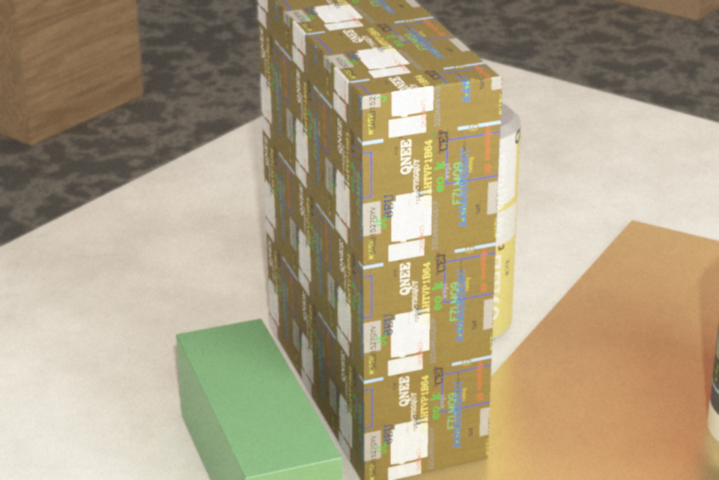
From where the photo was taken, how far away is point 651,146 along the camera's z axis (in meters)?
1.15

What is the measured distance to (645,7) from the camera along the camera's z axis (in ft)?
11.67

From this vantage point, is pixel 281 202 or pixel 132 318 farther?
pixel 132 318

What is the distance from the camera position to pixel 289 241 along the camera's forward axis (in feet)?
2.81

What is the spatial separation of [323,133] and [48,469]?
0.23 m

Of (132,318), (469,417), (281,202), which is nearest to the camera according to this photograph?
(469,417)

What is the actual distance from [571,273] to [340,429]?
0.23 meters

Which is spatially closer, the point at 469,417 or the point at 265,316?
the point at 469,417

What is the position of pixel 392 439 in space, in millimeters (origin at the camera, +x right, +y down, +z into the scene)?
(16, 98, 788)

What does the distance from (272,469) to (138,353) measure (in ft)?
0.69

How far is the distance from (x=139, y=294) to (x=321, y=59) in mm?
278

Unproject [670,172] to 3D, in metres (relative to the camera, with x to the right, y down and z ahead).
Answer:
(0.215, -0.046, 1.111)

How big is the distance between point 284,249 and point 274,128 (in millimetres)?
68

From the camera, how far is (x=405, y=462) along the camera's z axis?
797 mm

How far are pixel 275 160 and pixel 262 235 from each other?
18.4cm

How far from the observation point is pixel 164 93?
3164mm

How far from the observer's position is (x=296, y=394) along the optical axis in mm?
776

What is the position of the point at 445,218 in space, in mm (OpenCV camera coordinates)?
(39, -10, 739)

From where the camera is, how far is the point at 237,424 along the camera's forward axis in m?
0.75

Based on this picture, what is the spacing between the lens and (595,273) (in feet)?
3.22

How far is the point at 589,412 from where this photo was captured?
33.52 inches

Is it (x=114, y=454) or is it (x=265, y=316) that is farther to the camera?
(x=265, y=316)

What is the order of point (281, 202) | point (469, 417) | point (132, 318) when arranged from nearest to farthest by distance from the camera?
point (469, 417) < point (281, 202) < point (132, 318)
